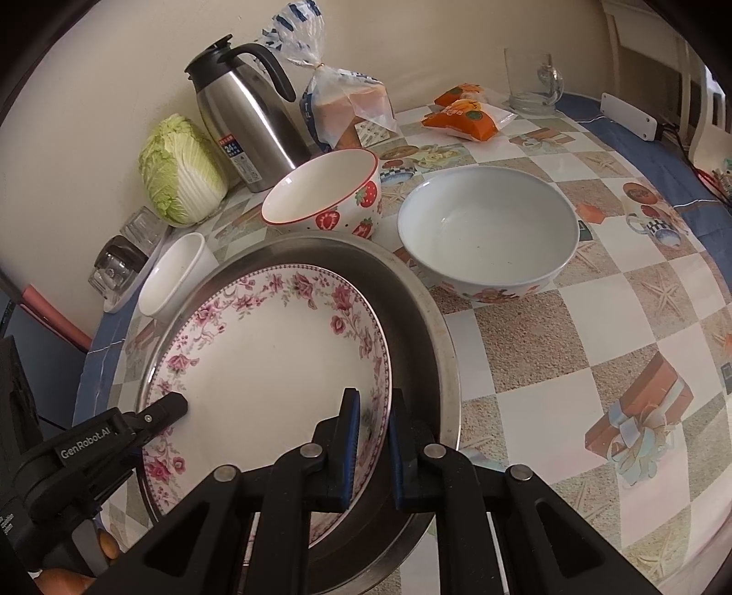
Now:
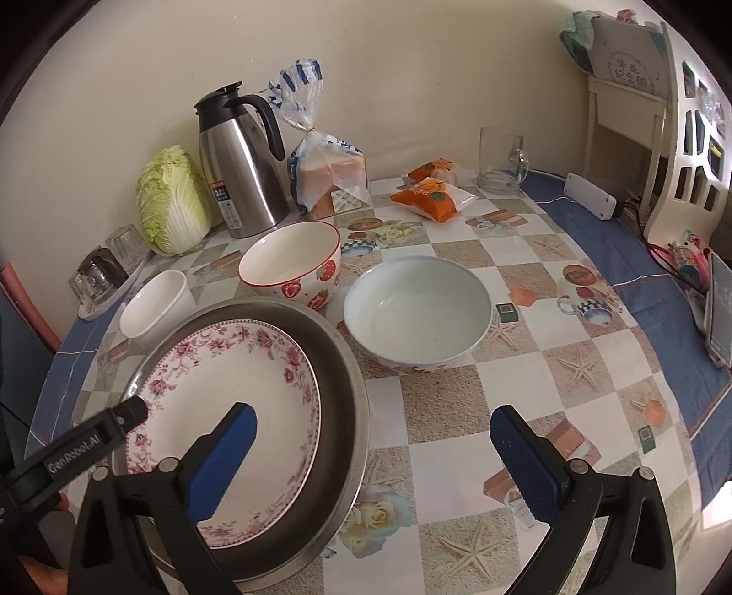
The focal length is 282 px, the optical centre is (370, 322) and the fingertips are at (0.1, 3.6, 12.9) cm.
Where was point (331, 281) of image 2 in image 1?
[374, 209]
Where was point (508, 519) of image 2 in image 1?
[612, 477]
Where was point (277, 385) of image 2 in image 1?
[324, 339]
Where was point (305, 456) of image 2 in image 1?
[371, 427]
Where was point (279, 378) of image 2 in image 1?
[325, 330]
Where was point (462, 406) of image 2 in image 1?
[552, 340]
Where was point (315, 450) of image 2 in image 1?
[387, 414]
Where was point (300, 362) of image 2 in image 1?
[353, 302]
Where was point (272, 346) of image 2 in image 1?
[313, 292]
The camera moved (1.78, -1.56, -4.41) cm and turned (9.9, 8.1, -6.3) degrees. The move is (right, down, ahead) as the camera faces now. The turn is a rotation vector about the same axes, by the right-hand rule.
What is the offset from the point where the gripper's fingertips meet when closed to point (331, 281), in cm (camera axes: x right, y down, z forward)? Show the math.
In image 1: (374, 209)
Lens distortion: too large to triangulate
Depth by eye: about 27.7 cm
Right of the camera = (x - centre x) * depth / focal length = (331 - 370) * 27.7 / 282 = -3.8 cm
Down from the camera = (y - centre y) * depth / focal length = (281 - 322) * 27.7 / 282 = -4.0 cm
Offset = (right, down, depth) - fingertips = (-3.8, -4.0, 27.7) - (0.1, 3.6, 12.9) = (-3.9, -7.6, 14.8) cm
If I closed now, would that point be between the fingertips? no
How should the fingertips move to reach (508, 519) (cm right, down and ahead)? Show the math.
In image 1: (612, 477)
Lens distortion: too large to triangulate
Depth by eye: about 13.7 cm
Right of the camera: about 9.2 cm
Down from the camera: about 13.2 cm
Offset = (right, down, depth) - fingertips = (9.2, 13.2, 13.7) - (0.1, 3.6, 12.9) = (9.1, 9.6, 0.8) cm
If I closed now, would that point be between the fingertips? no
